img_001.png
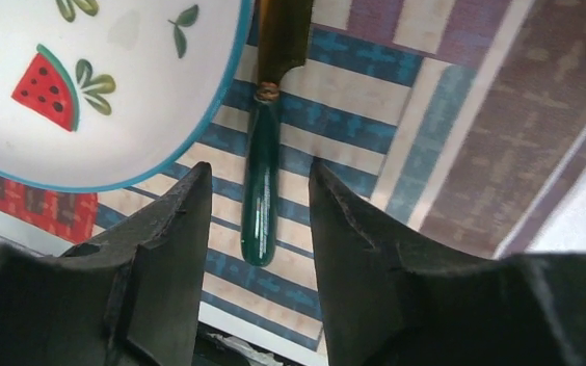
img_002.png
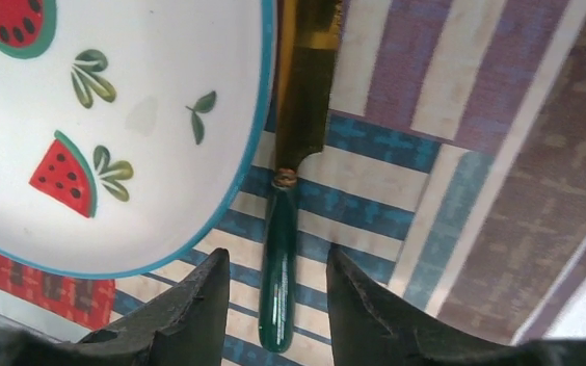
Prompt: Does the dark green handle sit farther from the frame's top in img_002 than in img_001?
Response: Yes

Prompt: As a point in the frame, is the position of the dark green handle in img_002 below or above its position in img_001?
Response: Below

